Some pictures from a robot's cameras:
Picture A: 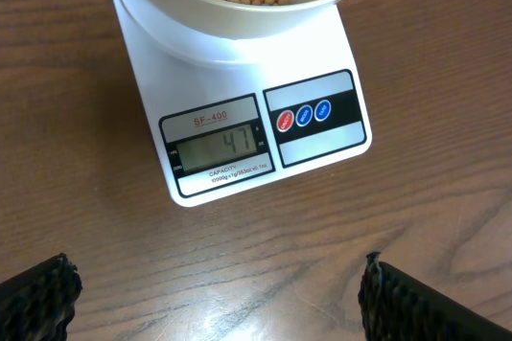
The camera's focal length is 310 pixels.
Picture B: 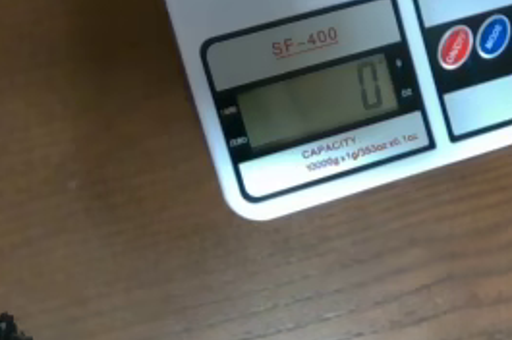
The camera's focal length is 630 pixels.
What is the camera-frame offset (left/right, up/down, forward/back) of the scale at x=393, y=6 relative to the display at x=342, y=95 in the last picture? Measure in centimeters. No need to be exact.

2 right; 3 up; 0 forward

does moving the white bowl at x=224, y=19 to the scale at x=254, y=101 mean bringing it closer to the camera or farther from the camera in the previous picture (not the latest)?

farther

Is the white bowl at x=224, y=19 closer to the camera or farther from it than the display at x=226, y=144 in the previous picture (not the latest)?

closer

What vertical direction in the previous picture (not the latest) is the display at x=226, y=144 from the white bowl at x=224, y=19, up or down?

down

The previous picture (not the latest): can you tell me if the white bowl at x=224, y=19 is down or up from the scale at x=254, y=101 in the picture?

up

